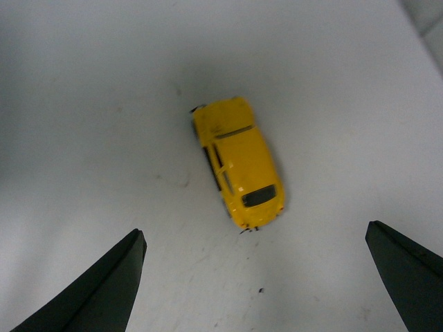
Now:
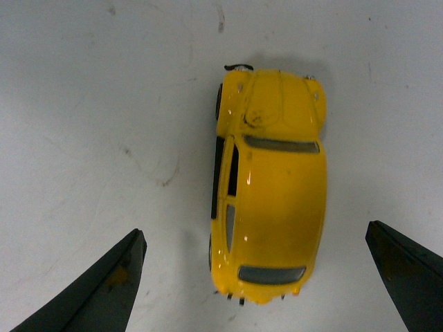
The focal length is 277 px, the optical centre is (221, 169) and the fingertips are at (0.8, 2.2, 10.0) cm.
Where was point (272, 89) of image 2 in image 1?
[219, 110]
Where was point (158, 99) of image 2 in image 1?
[163, 143]
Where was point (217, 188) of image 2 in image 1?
[214, 171]
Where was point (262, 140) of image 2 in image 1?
[224, 134]
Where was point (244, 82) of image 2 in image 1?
[204, 113]
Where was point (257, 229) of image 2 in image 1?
[240, 172]
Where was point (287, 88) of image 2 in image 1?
[226, 106]
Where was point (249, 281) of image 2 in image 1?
[251, 206]
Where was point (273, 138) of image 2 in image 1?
[229, 131]
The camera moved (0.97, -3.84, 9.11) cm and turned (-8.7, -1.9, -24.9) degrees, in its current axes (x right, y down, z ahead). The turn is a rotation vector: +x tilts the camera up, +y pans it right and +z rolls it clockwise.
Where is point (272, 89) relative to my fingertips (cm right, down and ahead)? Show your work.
Same point in image 1: (219, 110)
Lens distortion: small
Corrected for the turn = (219, 110) rotated by (8.7, 1.9, 24.9) degrees = (264, 72)
Disparity in y = 72 − 89 = -17 px
Pixels from centre = 72 − 169 = -97 px
Depth = (focal length × move down − pixels from centre × move ahead) / disparity = (277 × (-3.84) − (-97) × 9.11) / (-17) = (-1063.68 − (-883.67)) / (-17) = -180.01 / (-17) = 10.6 cm
Right of the camera = (x − centre x) × depth / focal length = (272 − 221) × 10.6 / 277 = 2.0 cm
Down from the camera = (y − centre y) × depth / focal length = (89 − 169) × 10.6 / 277 = -3.1 cm
From the fingertips = (right, down, depth) − fingertips = (2.0, -3.1, 10.6) − (0.8, 2.2, 10.0) = (1.2, -5.3, 0.6) cm
Would the fingertips close on that exact spot? no
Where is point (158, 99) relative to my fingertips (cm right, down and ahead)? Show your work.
Same point in image 1: (163, 143)
Lens distortion: small
Corrected for the turn = (163, 143) rotated by (8.7, 1.9, 24.9) degrees = (196, 80)
Disparity in x = 196 − 158 = 38 px
Pixels from centre = 196 − 221 = -25 px
Depth = (focal length × move right − pixels from centre × move ahead) / disparity = (277 × 0.97 − (-25) × 9.11) / 38 = (268.69 − (-227.75)) / 38 = 496.44 / 38 = 13.1 cm
Right of the camera = (x − centre x) × depth / focal length = (158 − 221) × 13.1 / 277 = -3.0 cm
Down from the camera = (y − centre y) × depth / focal length = (99 − 169) × 13.1 / 277 = -3.3 cm
From the fingertips = (right, down, depth) − fingertips = (-3.0, -3.3, 13.1) − (0.8, 2.2, 10.0) = (-3.8, -5.5, 3.1) cm
Would the fingertips close on that exact spot? no
